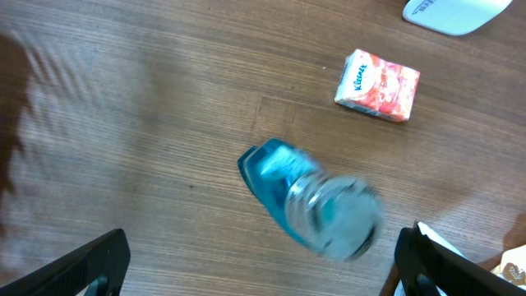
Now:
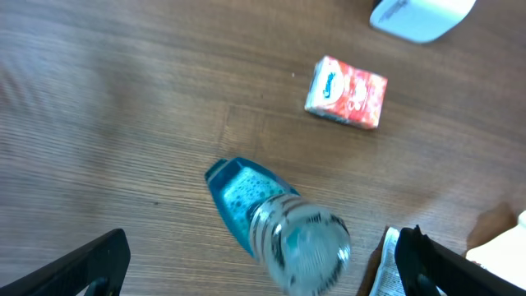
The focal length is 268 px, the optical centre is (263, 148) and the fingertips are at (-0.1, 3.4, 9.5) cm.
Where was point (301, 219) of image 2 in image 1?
[335, 188]
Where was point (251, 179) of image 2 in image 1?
[286, 157]
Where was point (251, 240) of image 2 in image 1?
[287, 211]
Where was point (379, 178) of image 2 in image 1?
[408, 172]
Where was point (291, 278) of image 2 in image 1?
[326, 241]
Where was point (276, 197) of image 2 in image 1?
[310, 173]
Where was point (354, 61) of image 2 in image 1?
[386, 54]
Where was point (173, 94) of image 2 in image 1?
[209, 84]
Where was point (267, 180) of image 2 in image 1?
[302, 159]
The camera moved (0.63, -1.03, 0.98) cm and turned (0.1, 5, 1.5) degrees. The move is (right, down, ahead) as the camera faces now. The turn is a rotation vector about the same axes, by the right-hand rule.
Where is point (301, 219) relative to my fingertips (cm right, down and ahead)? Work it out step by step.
Same point in image 1: (335, 188)
Lens distortion: small
With the camera's turn undone = (335, 188) rotated by (-0.1, -5, -1.5) degrees = (311, 186)
Shift in y = 186 - 219 = -33 px
Pixels from centre = 186 - 148 = 38 px
Depth = (focal length * move down - pixels from centre * move ahead) / shift = (268 * (-1.03) - 38 * 0.98) / (-33) = (-276.04 - 37.24) / (-33) = -313.28 / (-33) = 9.5 cm
Right of the camera = (x - centre x) * depth / focal length = (301 - 263) * 9.5 / 268 = 1.3 cm
Down from the camera = (y - centre y) * depth / focal length = (219 - 148) * 9.5 / 268 = 2.5 cm
Offset = (right, down, depth) - fingertips = (1.3, 2.5, 9.5) - (-0.1, 3.4, 9.5) = (1.4, -0.9, 0.0) cm
Between the fingers? yes
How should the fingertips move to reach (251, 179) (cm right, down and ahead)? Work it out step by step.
Same point in image 1: (286, 157)
Lens distortion: small
With the camera's turn undone = (286, 157) rotated by (-0.1, -5, -1.5) degrees = (263, 157)
Shift in y = 157 - 179 = -22 px
Pixels from centre = 157 - 148 = 9 px
Depth = (focal length * move down - pixels from centre * move ahead) / shift = (268 * (-1.03) - 9 * 0.98) / (-22) = (-276.04 - 8.82) / (-22) = -284.86 / (-22) = 12.9 cm
Right of the camera = (x - centre x) * depth / focal length = (251 - 263) * 12.9 / 268 = -0.6 cm
Down from the camera = (y - centre y) * depth / focal length = (179 - 148) * 12.9 / 268 = 1.5 cm
Offset = (right, down, depth) - fingertips = (-0.6, 1.5, 12.9) - (-0.1, 3.4, 9.5) = (-0.5, -1.9, 3.4) cm
Between the fingers? no
